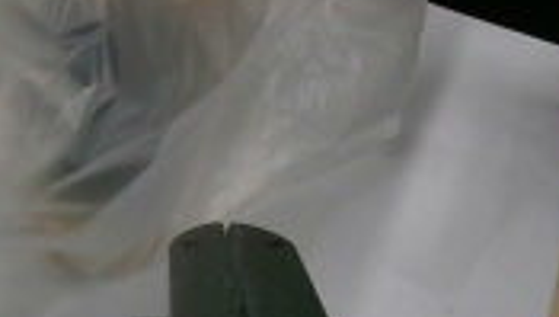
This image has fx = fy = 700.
What is the depth value of the point at 269,276?

roughly 9.7 centimetres

What is the depth value of the point at 196,299?

roughly 9.1 centimetres

What is the depth value of the point at 426,200?

roughly 37.0 centimetres

